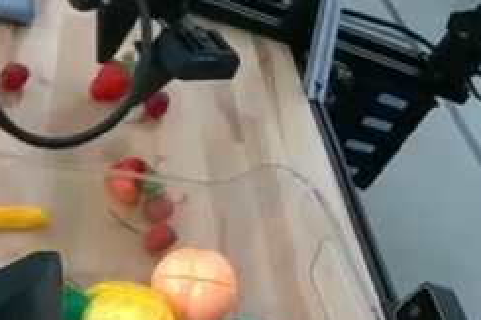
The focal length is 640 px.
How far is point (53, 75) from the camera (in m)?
0.548
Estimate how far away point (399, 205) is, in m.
2.199
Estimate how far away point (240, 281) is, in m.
0.468
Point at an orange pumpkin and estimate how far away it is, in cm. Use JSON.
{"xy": [193, 277], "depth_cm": 38.8}
